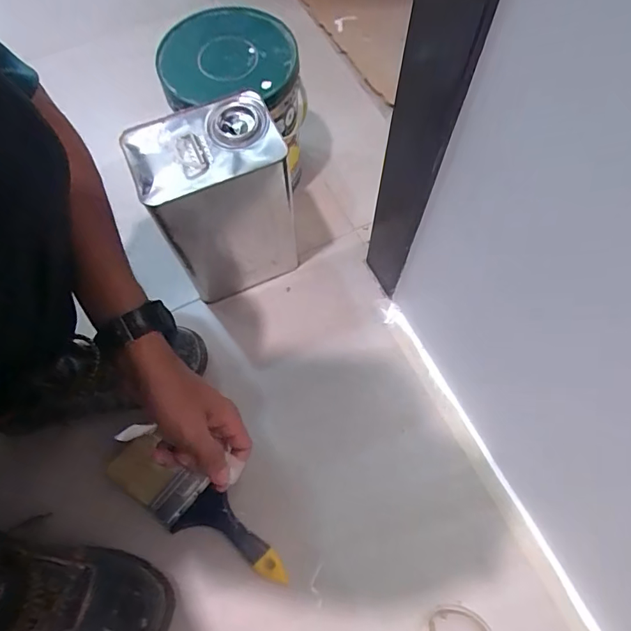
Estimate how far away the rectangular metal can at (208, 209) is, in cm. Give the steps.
Edges: (183, 109), (246, 290)
Actual size ≈ 24.7 cm
Size in the image = √((246 - 183)² + (290 - 109)²) = 192 px
Focal length ≈ 450 px
Distance from the camera = focal length × actual size / size in the image = 450 × 24.7 / 192 = 57.9 cm
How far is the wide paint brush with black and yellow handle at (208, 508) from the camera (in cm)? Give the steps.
Edges: (120, 433), (285, 584)
Actual size ≈ 27.0 cm
Size in the image = √((285 - 120)² + (584 - 433)²) = 224 px
Distance from the camera = focal length × actual size / size in the image = 450 × 27.0 / 224 = 54.2 cm
